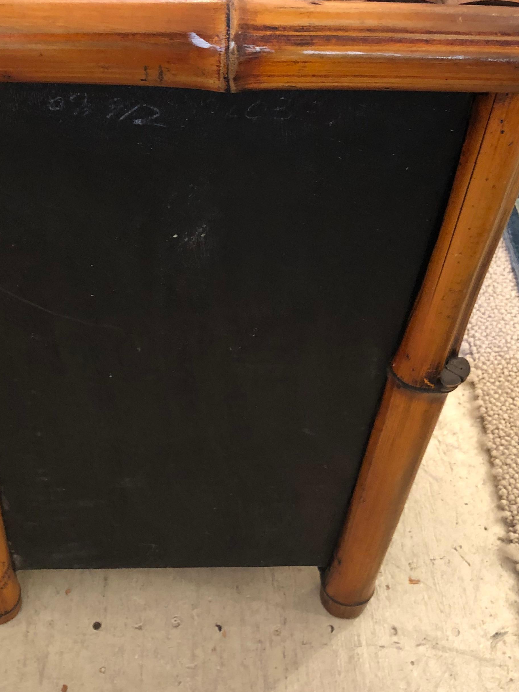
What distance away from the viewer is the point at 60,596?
1.13 m

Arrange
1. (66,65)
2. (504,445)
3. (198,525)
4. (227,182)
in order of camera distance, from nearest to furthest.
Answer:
1. (66,65)
2. (227,182)
3. (198,525)
4. (504,445)

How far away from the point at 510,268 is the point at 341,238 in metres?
0.89

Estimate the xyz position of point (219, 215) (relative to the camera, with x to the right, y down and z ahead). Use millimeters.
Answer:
(-31, -100, 689)

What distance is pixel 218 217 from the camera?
690 mm

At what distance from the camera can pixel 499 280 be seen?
1.51m

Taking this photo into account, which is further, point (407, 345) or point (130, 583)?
point (130, 583)

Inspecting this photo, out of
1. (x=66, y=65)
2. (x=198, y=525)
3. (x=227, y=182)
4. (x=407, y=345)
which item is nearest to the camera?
(x=66, y=65)

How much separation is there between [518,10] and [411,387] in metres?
0.35

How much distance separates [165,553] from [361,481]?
0.26 m

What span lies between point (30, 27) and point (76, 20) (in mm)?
29

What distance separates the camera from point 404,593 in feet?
3.84

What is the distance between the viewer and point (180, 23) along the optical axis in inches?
21.6

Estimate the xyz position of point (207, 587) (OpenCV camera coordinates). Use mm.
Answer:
(-67, 300, 1153)

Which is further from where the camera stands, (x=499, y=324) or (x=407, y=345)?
(x=499, y=324)

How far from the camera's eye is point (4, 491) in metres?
0.95

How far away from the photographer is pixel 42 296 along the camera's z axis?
747mm

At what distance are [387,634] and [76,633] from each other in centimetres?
37

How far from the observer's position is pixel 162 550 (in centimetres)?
105

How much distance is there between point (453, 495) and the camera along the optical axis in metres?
1.27

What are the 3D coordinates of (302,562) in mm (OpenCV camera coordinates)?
(48, 250, 1079)

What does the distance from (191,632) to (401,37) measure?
79cm

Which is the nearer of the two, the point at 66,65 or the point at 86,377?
the point at 66,65
